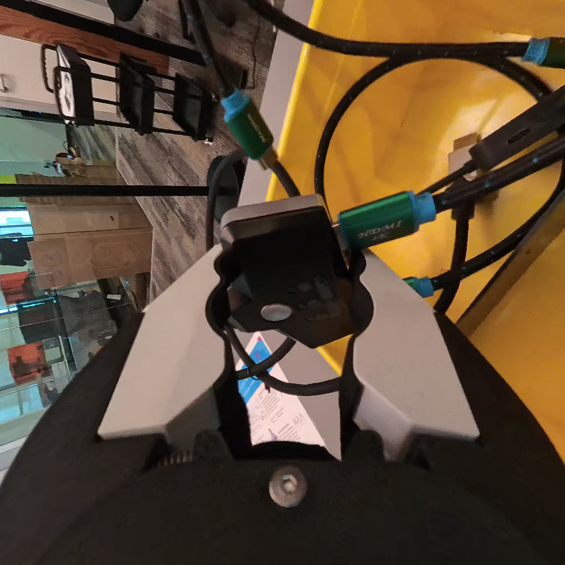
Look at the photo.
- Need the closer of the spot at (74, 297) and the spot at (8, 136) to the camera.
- the spot at (8, 136)
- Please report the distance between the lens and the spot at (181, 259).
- approx. 2.57 meters
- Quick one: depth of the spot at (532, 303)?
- approx. 0.19 meters
